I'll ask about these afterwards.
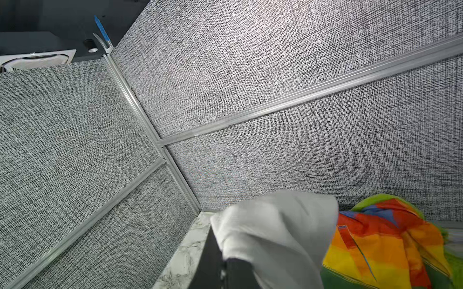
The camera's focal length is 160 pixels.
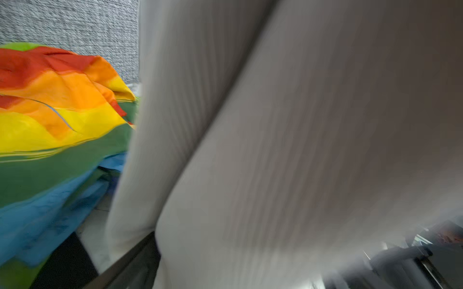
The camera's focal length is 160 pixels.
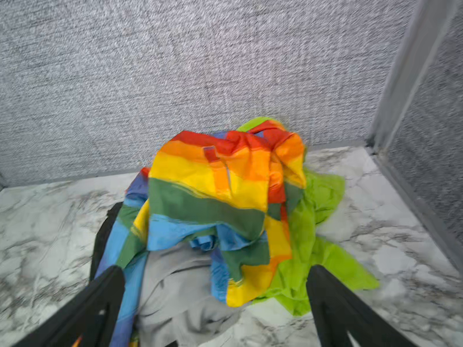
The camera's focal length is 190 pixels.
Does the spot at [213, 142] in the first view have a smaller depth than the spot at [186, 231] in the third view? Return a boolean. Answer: False
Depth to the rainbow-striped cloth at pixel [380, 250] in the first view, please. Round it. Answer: 38 centimeters
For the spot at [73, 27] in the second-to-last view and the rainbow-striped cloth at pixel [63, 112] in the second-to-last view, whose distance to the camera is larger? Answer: The spot at [73, 27] in the second-to-last view
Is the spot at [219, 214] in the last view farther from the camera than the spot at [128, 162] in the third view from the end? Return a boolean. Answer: False
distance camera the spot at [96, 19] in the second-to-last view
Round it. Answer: 41 centimeters
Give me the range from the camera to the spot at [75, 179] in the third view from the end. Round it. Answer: 64 centimeters
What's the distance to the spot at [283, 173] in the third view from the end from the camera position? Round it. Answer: 68 centimeters
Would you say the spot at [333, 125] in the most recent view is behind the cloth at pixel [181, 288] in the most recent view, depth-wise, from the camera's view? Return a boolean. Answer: True
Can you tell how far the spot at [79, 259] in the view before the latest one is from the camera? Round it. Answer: 20 centimeters
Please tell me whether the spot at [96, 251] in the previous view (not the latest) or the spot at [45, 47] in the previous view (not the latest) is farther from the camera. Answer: The spot at [45, 47] in the previous view (not the latest)
